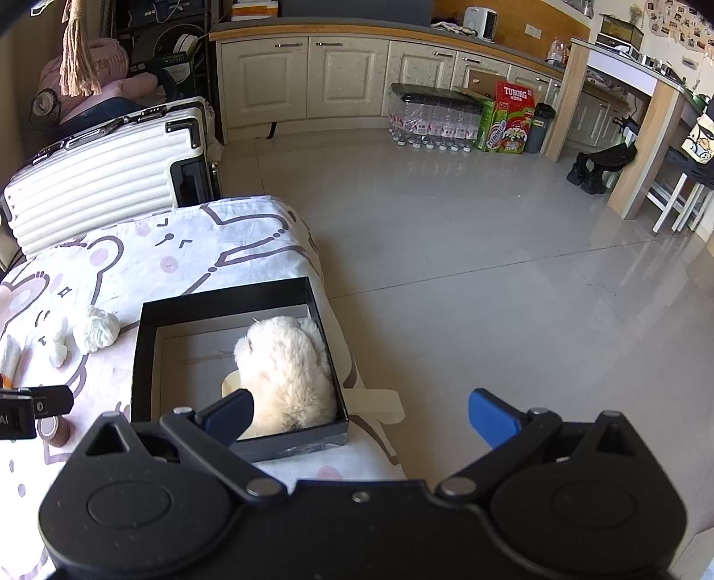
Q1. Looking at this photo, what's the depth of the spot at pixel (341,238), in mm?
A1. 818 mm

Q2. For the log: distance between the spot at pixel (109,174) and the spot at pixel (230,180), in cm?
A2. 59.1 cm

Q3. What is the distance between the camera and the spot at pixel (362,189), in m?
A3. 0.994 m

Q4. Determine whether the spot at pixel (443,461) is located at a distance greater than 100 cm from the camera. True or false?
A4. false

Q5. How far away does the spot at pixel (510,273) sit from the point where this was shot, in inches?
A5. 31.1 in

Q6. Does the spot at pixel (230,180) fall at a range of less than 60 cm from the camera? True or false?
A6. false

